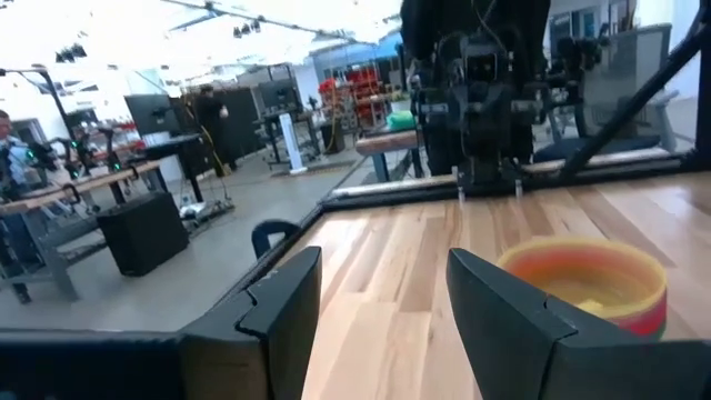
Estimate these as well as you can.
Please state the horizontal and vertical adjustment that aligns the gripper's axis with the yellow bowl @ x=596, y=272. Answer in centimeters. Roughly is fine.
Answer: 21cm right, 12cm down
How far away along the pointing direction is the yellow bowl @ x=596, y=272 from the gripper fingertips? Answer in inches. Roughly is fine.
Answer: about 8in
